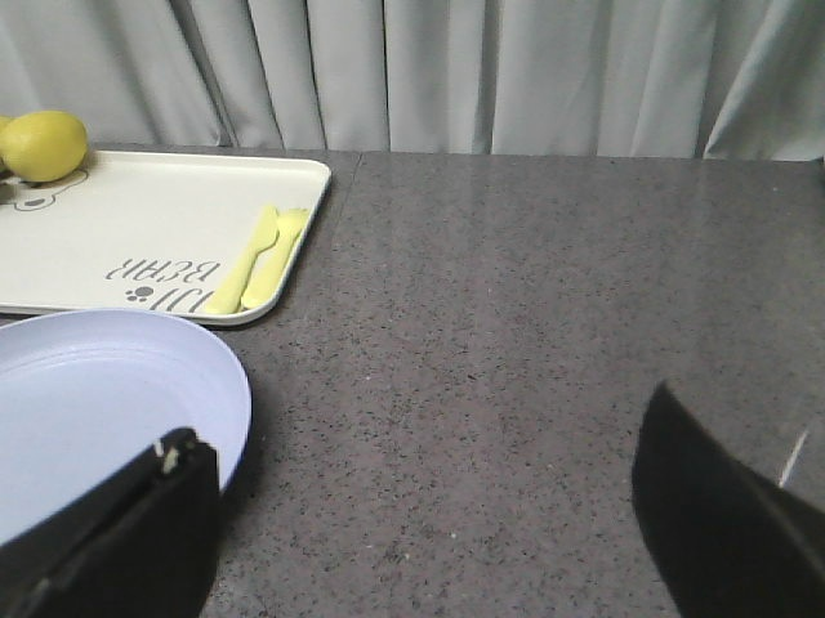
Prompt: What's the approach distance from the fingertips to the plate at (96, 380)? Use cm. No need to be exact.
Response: 26

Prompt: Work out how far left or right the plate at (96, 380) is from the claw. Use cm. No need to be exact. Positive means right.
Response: -20

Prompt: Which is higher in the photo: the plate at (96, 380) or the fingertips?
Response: the plate at (96, 380)

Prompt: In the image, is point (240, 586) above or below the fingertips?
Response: below

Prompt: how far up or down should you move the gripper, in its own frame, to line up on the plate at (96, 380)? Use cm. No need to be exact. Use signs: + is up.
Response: -12

